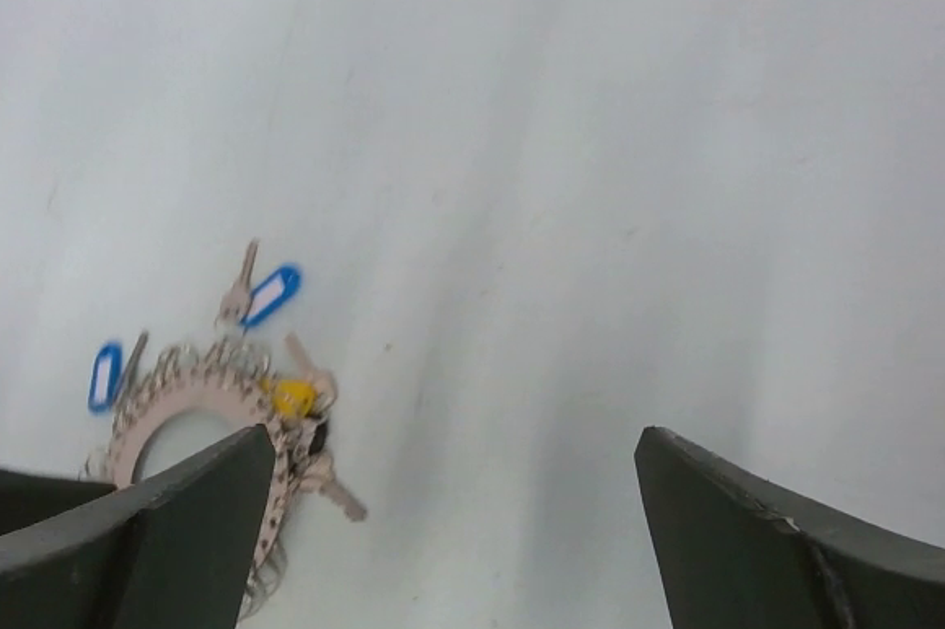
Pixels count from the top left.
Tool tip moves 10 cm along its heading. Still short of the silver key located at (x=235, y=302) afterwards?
Yes
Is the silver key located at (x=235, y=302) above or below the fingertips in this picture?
Above
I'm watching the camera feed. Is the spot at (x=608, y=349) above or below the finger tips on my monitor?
Above
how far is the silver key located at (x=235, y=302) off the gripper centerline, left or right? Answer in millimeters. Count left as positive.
+134
